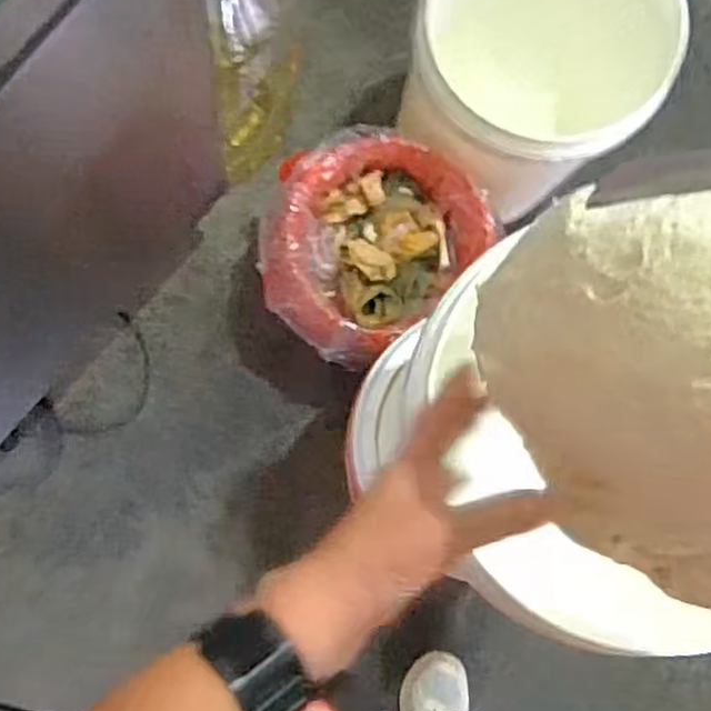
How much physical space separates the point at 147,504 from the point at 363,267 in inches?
20.24

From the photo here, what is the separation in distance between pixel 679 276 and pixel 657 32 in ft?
2.90

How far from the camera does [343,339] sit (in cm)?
102.1

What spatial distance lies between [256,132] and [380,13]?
0.30 metres

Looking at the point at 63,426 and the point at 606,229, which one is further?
the point at 63,426

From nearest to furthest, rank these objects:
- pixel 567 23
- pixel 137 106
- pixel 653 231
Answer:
pixel 653 231, pixel 567 23, pixel 137 106

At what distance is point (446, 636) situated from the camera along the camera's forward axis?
4.024 feet

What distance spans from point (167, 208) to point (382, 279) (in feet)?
1.25

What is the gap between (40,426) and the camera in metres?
1.12

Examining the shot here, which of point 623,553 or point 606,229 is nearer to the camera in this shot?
point 606,229

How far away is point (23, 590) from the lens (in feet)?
3.75

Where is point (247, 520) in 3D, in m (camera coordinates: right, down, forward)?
(-0.187, 0.276, 1.233)

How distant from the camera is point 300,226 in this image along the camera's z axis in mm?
1025

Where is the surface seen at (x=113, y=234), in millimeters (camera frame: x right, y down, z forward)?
(-382, -185, 1155)

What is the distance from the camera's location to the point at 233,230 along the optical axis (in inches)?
48.91

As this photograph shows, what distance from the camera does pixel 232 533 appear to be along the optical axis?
4.026ft

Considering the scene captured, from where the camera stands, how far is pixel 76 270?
3.667 feet

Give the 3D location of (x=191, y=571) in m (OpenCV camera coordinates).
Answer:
(-0.274, 0.357, 1.200)

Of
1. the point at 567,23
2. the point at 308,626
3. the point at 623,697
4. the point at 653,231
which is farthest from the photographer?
the point at 623,697

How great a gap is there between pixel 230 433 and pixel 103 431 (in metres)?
0.21

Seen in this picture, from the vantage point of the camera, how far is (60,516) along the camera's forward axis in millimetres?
1142

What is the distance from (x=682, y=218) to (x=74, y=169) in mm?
1002

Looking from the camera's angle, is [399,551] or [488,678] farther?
[488,678]
